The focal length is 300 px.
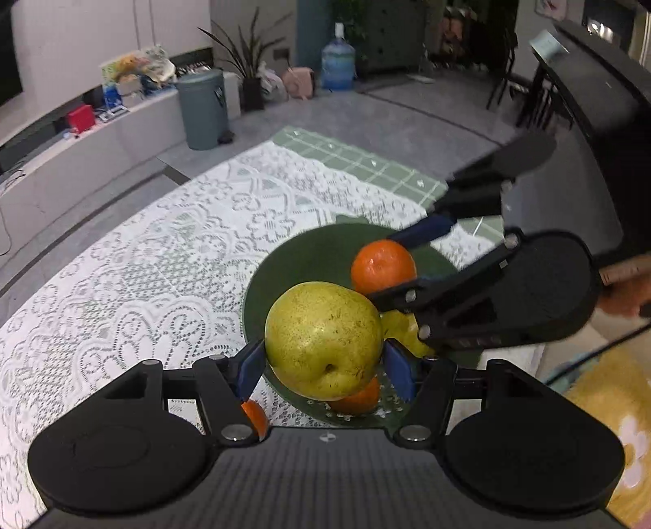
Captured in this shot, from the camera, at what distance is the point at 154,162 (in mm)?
1361

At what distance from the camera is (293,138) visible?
1.956 ft

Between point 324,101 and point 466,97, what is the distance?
5.207 feet

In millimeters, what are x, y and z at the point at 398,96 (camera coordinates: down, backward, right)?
(-1435, -2145, 595)

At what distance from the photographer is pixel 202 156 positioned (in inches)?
54.36

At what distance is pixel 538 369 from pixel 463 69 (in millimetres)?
5079

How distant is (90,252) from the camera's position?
37.2cm

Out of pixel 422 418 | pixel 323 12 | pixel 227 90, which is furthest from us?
pixel 323 12

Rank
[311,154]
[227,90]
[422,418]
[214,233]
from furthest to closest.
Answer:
[227,90] → [311,154] → [214,233] → [422,418]

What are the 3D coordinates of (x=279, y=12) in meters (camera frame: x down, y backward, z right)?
(-1.880, -1.586, -0.339)

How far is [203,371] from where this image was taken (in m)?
0.090

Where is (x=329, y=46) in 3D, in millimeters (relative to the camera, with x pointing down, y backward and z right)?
(-1751, -1890, 27)

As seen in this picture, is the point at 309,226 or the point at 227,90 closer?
the point at 309,226

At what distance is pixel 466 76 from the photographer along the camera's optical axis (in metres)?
3.304

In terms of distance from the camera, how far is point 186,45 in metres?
1.314

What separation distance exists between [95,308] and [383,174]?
499mm

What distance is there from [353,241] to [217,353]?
0.179m

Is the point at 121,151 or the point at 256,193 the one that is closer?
the point at 256,193

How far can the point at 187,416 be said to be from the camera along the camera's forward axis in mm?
241

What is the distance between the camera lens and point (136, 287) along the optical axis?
334 millimetres

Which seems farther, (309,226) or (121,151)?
(121,151)

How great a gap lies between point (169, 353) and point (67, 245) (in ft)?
3.946

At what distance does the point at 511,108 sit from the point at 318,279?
10.844 feet
